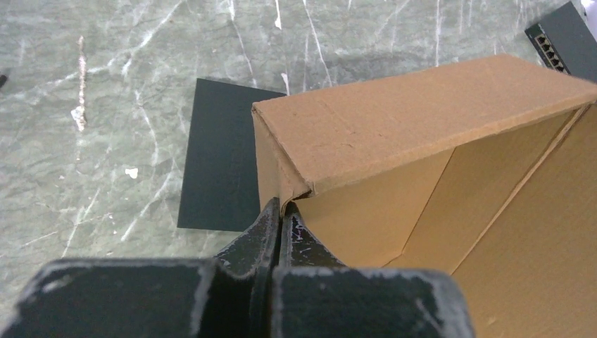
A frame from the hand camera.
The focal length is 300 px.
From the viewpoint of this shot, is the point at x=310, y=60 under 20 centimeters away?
no
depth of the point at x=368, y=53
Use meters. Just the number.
0.419
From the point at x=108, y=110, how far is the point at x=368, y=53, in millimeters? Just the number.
330
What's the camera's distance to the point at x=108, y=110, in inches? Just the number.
12.5
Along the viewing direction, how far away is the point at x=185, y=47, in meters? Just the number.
0.351
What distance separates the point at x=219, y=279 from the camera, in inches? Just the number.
1.5
